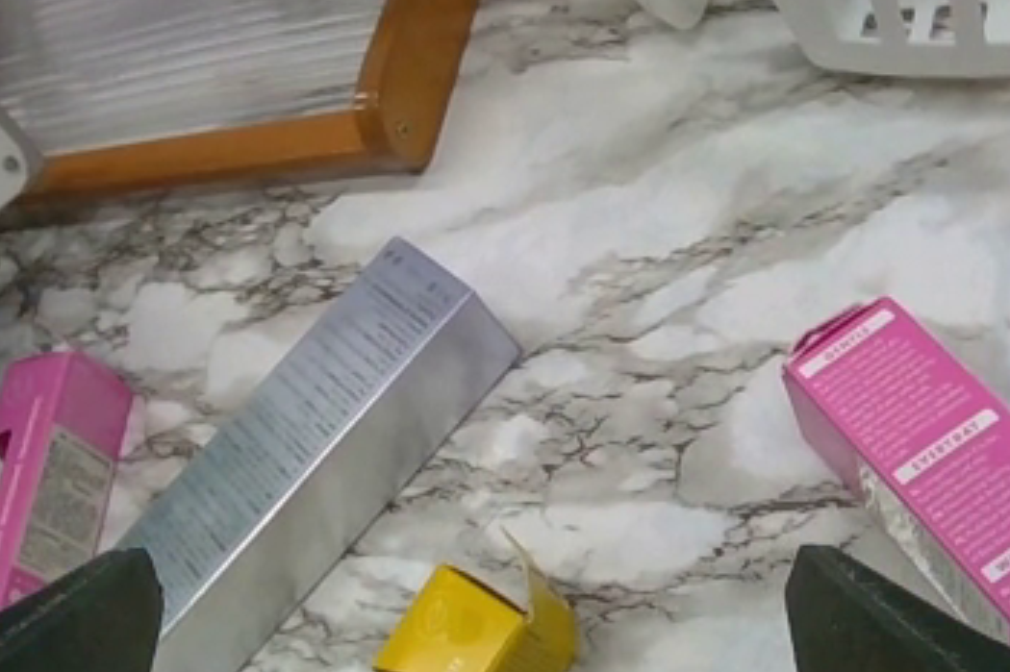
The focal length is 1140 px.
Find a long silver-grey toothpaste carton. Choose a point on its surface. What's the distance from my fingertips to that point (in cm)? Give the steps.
Where the fingertips would meet: pixel (466, 577), depth ≈ 14.9 cm
Long silver-grey toothpaste carton: pixel (347, 419), depth ≈ 34.0 cm
Ahead = object depth - fingertip depth = 34.0 - 14.9 = 19.1 cm
Right of the fingertips ≈ -4.3 cm
Down from the fingertips ≈ -2.2 cm
Total distance = sqrt(ahead^2 + right^2 + down^2) = sqrt(19.1^2 + (-4.3)^2 + (-2.2)^2) = 19.7 cm
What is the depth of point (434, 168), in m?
0.43
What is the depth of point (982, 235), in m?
0.32
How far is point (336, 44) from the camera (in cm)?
48.3
